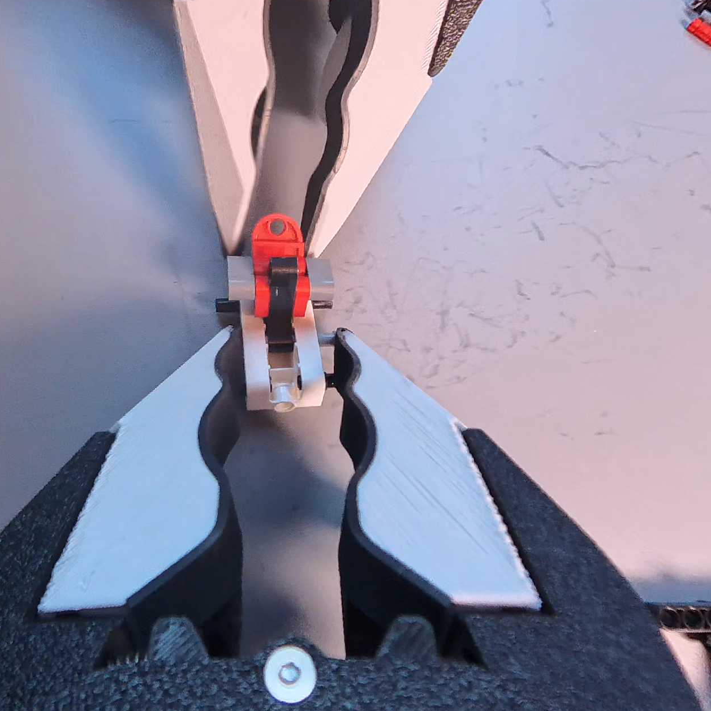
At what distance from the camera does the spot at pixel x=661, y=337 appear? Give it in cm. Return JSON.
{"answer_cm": 19.6}
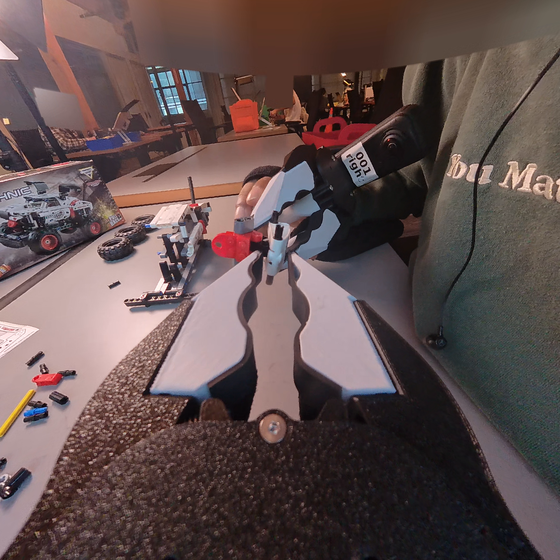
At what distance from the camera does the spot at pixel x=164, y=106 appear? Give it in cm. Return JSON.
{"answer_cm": 460.8}
